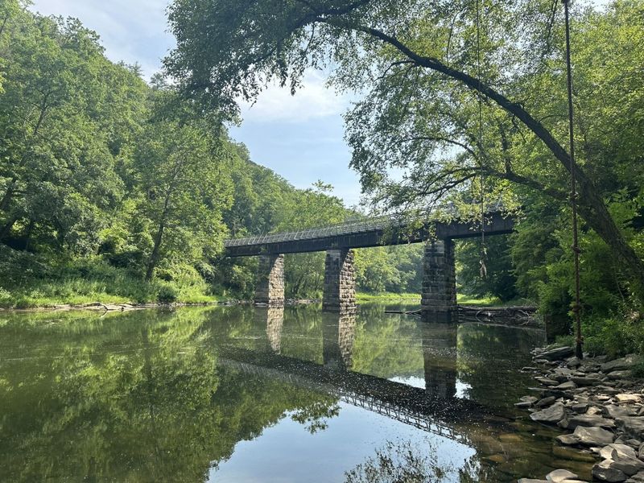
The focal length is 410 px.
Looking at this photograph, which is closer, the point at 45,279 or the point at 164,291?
the point at 45,279

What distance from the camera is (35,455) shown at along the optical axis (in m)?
5.82

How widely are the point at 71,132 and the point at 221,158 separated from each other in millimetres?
27344

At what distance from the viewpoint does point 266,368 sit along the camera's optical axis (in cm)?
1279

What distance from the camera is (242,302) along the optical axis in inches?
2194

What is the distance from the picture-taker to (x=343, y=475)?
5594 millimetres

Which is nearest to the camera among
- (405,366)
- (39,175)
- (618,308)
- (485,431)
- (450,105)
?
(485,431)

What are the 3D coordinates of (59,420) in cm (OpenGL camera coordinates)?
(-473, -323, -736)

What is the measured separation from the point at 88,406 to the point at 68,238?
85.9ft

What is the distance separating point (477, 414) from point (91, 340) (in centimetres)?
1510

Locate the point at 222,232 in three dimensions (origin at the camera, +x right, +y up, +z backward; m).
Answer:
(-12.41, 1.16, -50.94)

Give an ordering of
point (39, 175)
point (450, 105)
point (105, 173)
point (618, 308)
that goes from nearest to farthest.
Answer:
1. point (618, 308)
2. point (450, 105)
3. point (39, 175)
4. point (105, 173)

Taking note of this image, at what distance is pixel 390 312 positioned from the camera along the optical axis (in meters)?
42.7

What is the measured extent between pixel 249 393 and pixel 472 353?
1000cm

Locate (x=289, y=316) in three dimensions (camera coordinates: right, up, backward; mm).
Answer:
(-2855, -6591, -35719)

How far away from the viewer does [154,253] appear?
42375 mm

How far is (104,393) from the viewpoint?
928 centimetres

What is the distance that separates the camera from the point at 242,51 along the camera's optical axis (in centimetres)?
1191

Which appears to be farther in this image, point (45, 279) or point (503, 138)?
point (45, 279)

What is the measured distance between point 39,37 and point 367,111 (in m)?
34.2

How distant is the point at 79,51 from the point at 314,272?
46.9m

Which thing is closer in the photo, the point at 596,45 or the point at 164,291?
the point at 596,45

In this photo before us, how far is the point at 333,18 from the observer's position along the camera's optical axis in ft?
40.4
